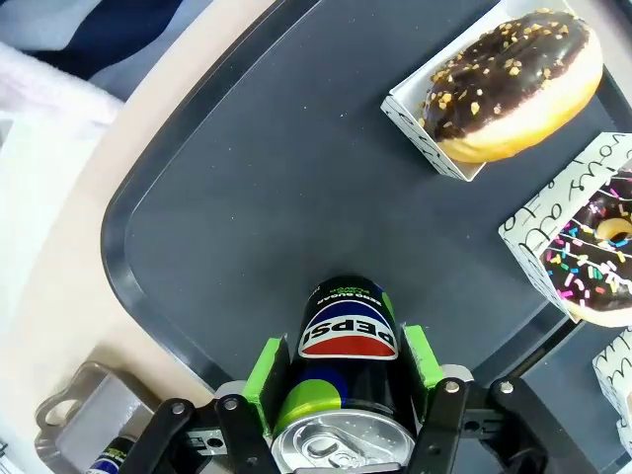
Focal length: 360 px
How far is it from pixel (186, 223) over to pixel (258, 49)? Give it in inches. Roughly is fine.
4 inches

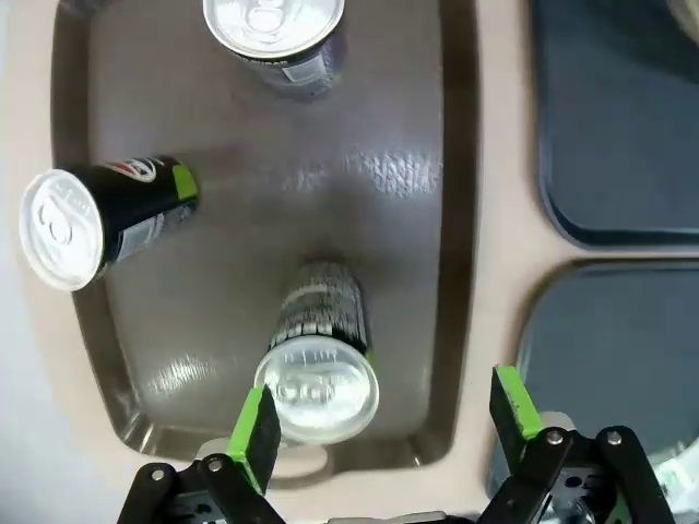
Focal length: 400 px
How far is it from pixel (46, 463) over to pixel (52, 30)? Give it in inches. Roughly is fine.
19 inches

